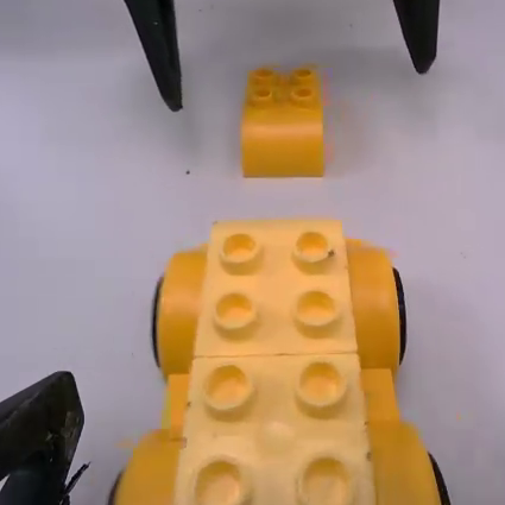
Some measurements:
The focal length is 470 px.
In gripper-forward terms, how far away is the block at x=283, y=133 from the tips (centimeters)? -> 10.3
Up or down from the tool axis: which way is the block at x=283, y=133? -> up
